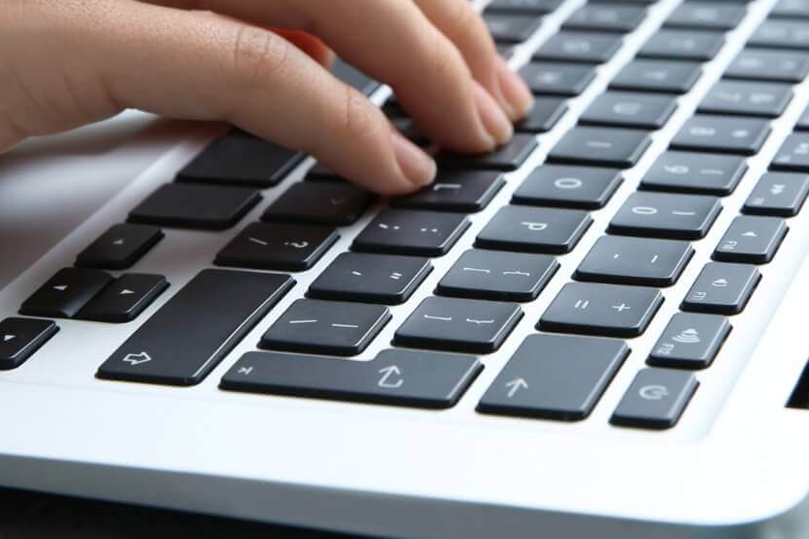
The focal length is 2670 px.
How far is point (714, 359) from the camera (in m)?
0.383
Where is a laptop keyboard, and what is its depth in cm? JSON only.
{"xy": [539, 192], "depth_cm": 43.9}
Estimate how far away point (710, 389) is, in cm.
37.6
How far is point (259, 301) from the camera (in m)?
0.406
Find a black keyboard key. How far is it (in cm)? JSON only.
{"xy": [359, 377], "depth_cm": 38.3}
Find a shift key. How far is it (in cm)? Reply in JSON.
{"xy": [195, 327], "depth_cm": 39.8}
